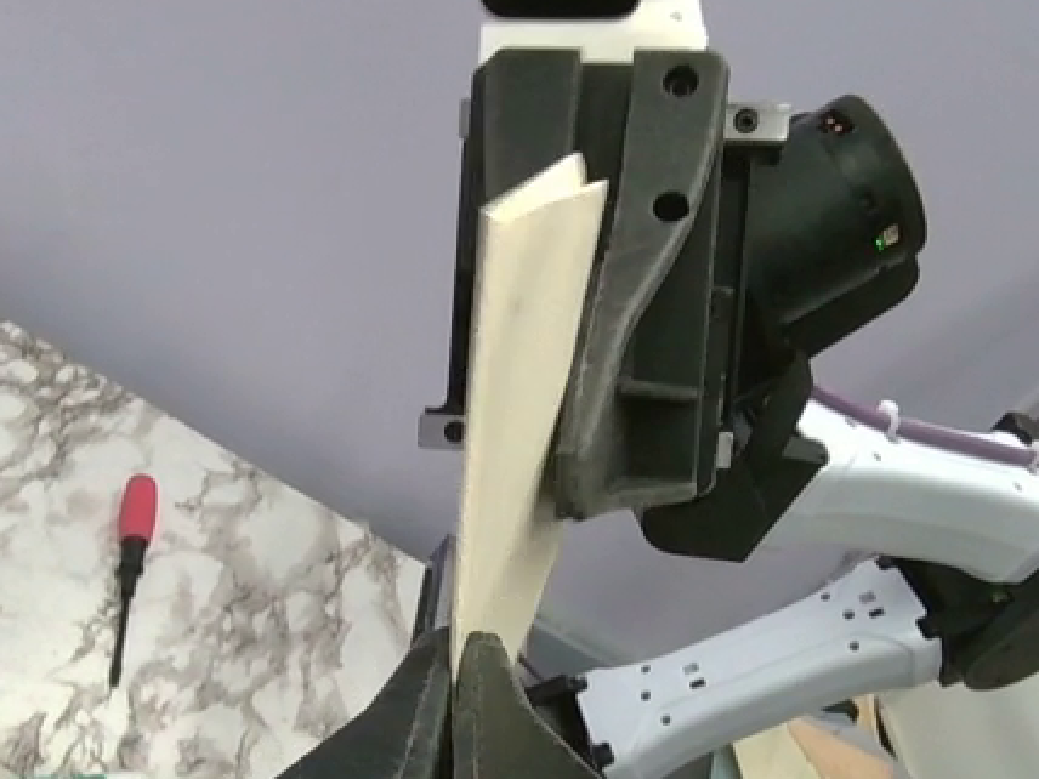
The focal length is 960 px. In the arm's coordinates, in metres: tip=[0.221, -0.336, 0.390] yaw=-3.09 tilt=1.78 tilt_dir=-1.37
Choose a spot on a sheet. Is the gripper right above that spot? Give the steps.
Sheet: at (520, 401)
Spot straight below the gripper: (460, 654)
Offset right in the picture ~ -0.012 m (measured in the arm's xy plane; from this camera angle, the point appears right of the landing spot)
Offset up in the picture ~ 0.016 m
Picture right, in the arm's axes = (cos(yaw), sin(yaw)) = (cos(-3.09), sin(-3.09)) = (-0.999, -0.052)
Picture up, in the arm's axes = (-sin(yaw), cos(yaw)) = (0.052, -0.999)
Move = offset right * picture right + offset up * picture up = -0.012 * (-0.999, -0.052) + 0.016 * (0.052, -0.999) = (0.013, -0.015) m
Goal = tip + move = (0.221, -0.336) + (0.013, -0.015) = (0.234, -0.351) m
Distance to move = sqrt(0.013**2 + (-0.015)**2) = 0.01985 m
Lined up (within 0.02 m)? 0.01985 < 0.02, so yes
